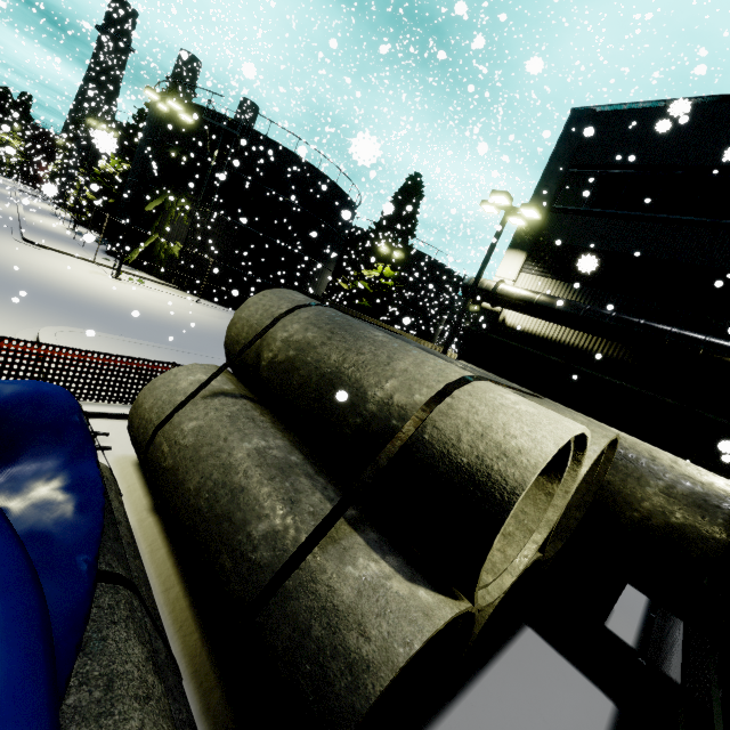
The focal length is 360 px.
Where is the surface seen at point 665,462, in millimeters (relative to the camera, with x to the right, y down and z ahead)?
(4944, 1604, 6004)

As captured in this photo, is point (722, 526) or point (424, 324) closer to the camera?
point (722, 526)

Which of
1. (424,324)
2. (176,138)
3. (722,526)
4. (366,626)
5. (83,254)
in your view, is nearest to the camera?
(366,626)

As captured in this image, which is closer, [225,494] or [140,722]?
[140,722]

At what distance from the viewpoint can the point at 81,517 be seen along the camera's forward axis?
2.38m

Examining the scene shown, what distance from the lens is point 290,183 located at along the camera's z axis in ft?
87.9

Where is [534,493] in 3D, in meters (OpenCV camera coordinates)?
(2.11, 1.60, 4.54)

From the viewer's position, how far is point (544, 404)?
5.51 meters

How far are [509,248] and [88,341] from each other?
1603 cm

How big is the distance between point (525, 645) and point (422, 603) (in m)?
4.44

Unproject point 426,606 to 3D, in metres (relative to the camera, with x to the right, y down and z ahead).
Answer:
(0.50, 1.96, 2.97)

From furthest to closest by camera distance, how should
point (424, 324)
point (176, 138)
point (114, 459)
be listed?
point (424, 324) > point (176, 138) > point (114, 459)

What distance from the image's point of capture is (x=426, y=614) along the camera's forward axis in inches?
114

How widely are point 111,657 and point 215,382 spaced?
4367mm

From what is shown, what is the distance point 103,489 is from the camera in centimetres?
263

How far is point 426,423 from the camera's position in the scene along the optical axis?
365cm

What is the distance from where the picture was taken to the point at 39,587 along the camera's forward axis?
1.59 m

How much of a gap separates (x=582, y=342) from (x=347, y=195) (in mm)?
23719

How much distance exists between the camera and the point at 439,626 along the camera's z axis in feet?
9.27

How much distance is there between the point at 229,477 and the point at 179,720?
2.03 m

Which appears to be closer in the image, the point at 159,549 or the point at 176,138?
the point at 159,549

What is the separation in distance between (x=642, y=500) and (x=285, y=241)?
89.6ft

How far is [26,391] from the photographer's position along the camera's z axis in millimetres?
2754
